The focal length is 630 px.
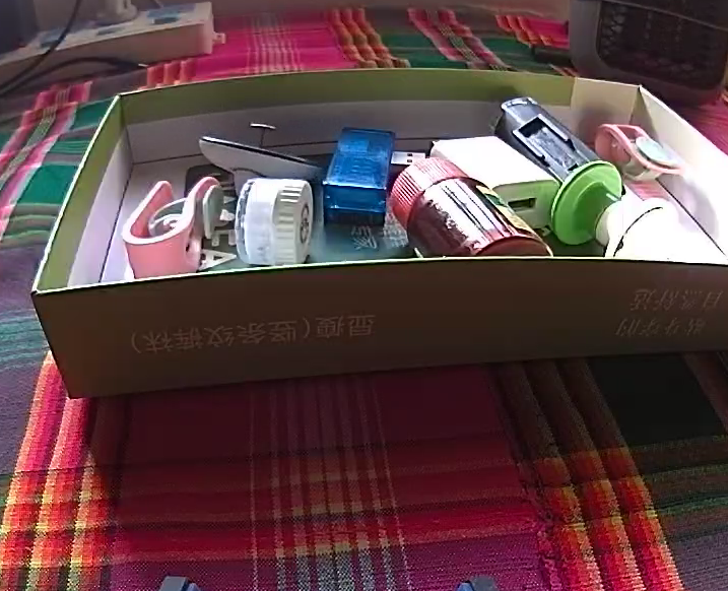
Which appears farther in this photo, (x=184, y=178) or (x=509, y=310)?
(x=184, y=178)

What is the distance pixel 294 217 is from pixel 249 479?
0.078m

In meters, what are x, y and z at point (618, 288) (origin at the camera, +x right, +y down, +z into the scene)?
(0.068, -0.004, 0.159)

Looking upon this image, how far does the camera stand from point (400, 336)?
159 millimetres

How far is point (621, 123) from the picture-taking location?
0.289 meters

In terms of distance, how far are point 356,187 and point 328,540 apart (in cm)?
12.4

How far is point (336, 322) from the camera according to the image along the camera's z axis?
5.97 inches

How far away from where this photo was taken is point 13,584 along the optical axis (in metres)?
0.114

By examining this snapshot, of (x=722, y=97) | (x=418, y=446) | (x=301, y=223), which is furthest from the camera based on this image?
(x=722, y=97)

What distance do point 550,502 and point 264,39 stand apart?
40.1cm

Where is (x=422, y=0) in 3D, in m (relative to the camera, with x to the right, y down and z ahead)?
(0.055, -0.268, 0.518)

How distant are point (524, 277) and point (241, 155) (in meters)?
0.115

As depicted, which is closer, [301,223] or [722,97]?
[301,223]

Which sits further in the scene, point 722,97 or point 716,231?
point 722,97

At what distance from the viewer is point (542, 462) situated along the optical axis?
14.7cm

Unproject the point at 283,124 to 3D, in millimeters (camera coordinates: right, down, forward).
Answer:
(-34, -76, 266)

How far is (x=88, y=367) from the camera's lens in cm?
14.6

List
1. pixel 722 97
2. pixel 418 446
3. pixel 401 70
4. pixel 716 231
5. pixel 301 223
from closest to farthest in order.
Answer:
pixel 418 446 → pixel 301 223 → pixel 716 231 → pixel 401 70 → pixel 722 97

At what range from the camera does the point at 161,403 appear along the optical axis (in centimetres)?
15.7

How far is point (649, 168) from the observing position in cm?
24.4

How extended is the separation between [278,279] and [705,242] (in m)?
0.189

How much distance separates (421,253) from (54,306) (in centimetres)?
10.6

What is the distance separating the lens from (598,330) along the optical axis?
169 mm
